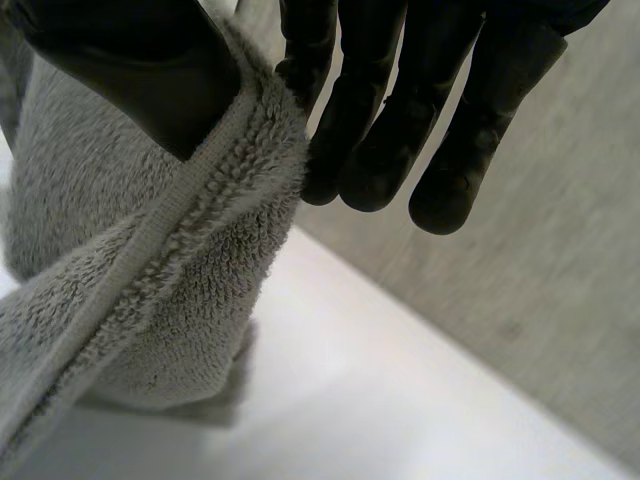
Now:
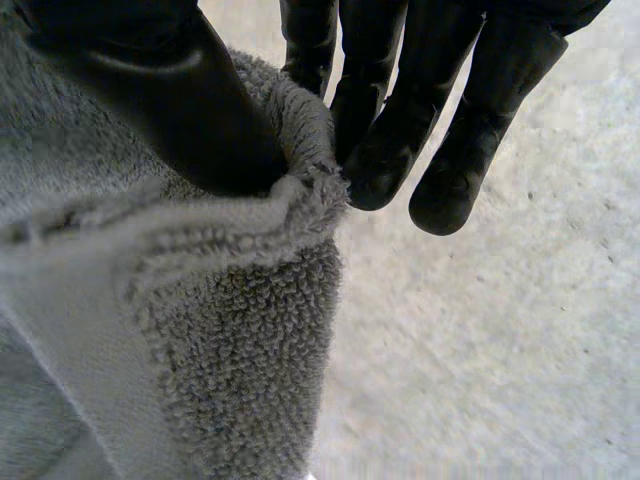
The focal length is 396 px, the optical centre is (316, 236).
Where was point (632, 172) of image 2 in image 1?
out of view
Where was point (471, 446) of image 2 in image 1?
out of view
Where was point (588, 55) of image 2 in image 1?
out of view
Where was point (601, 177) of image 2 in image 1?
out of view
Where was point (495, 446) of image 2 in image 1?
out of view
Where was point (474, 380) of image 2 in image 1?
out of view
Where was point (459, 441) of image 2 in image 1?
out of view
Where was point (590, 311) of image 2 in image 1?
out of view
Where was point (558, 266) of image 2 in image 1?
out of view
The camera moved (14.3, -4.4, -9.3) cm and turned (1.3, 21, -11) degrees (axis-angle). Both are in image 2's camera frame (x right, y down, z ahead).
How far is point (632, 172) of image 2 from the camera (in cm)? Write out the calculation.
In image 1: out of view, so can't triangulate
Depth by eye ≈ 57.1 cm
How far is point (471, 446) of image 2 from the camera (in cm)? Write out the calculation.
In image 1: out of view, so can't triangulate
Depth by eye ≈ 62.0 cm
